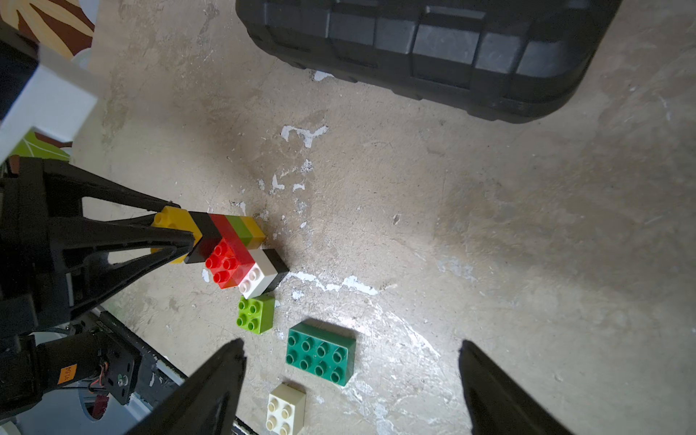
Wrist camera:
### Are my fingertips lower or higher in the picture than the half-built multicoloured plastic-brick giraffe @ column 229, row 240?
Lower

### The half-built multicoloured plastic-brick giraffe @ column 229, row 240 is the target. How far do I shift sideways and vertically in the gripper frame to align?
Left 0.110 metres, down 0.033 metres

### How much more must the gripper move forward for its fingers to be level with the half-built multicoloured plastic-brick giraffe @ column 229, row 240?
0.130 metres

